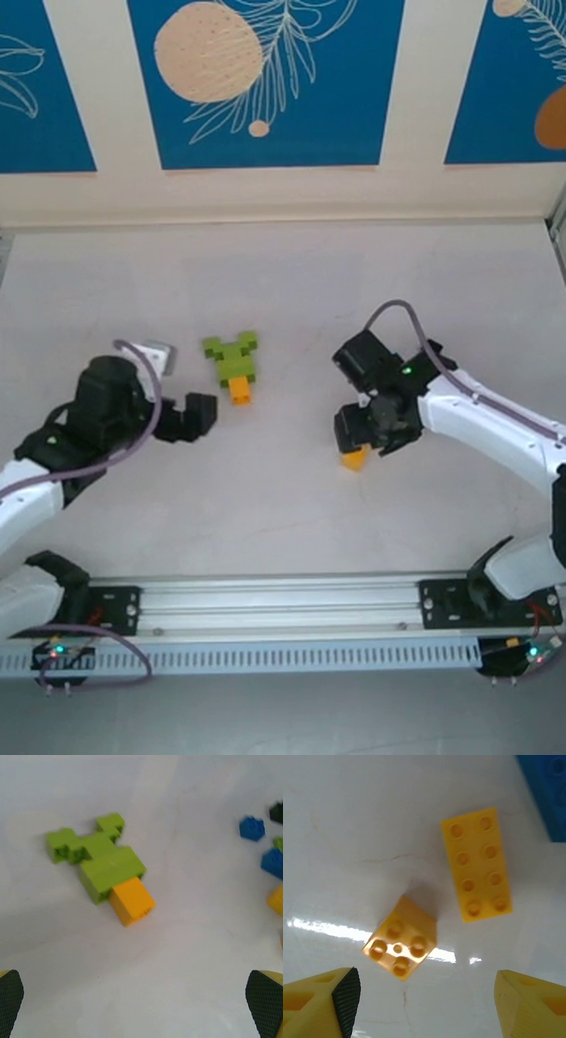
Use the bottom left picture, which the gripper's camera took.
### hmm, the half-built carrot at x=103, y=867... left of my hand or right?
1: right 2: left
2

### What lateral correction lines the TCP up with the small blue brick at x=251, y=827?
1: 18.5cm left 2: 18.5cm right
2

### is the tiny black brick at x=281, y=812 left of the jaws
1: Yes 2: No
2

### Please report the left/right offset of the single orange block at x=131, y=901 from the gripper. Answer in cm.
0.1cm left.

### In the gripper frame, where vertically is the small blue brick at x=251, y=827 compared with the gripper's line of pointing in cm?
1.4cm up.

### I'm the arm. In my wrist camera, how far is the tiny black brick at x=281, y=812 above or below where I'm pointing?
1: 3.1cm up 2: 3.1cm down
1

